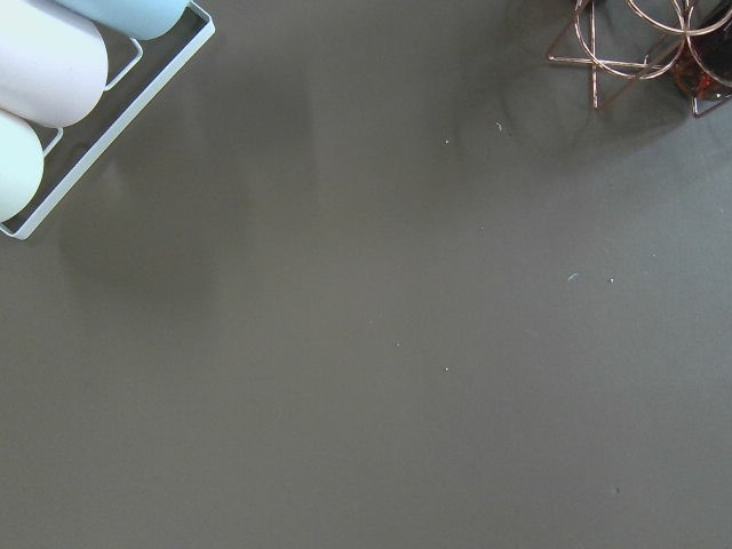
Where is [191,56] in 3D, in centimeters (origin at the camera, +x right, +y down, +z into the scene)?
(-14.1, -17.9, 42.9)

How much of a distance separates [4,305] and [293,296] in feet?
0.706

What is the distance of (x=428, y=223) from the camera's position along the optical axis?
426 millimetres

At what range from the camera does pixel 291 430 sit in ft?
1.312

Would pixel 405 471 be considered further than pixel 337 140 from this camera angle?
No

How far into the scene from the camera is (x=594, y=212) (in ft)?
1.434

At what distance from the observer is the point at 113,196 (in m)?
0.412

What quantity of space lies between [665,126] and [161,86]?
41.8cm

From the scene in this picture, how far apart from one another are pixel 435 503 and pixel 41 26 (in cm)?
40.2

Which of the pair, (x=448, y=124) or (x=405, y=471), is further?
(x=448, y=124)

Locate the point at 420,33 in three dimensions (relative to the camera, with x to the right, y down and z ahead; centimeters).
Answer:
(4.5, -20.4, 44.5)

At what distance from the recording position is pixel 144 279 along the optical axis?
1.332 ft

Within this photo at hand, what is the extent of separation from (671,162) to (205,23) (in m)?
0.403

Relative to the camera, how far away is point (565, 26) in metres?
0.456

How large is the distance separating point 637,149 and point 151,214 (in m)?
0.400

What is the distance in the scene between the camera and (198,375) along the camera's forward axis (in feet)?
1.313

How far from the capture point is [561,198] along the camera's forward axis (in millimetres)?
437

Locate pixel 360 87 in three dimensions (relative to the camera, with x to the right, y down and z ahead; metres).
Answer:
(-0.005, -0.156, 0.436)

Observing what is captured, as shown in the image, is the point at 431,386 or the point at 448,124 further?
the point at 448,124

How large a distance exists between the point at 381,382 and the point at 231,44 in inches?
11.72

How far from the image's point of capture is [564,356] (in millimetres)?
421
